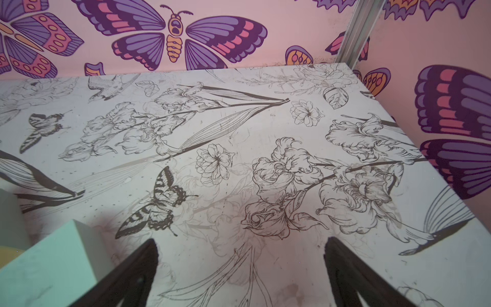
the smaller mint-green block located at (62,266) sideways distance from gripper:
left by 14.4 cm
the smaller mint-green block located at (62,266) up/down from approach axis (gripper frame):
down by 5.2 cm
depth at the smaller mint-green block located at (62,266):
13.8 cm
